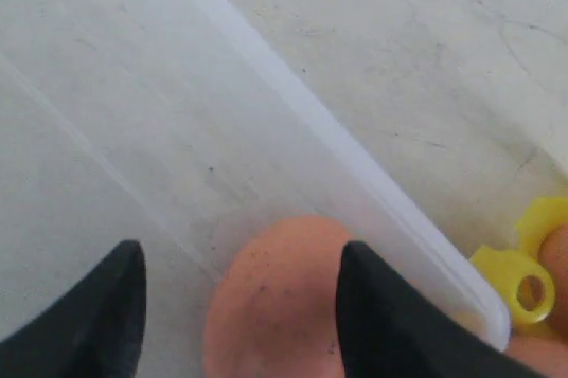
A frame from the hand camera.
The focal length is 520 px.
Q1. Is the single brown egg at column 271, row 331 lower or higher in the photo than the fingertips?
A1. In the photo, the single brown egg at column 271, row 331 appears lower than the fingertips.

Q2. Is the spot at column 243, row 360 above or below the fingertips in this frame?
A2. In the frame, the spot at column 243, row 360 is below the fingertips.

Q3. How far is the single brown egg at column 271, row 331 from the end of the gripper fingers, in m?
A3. Distance is 0.017 metres.

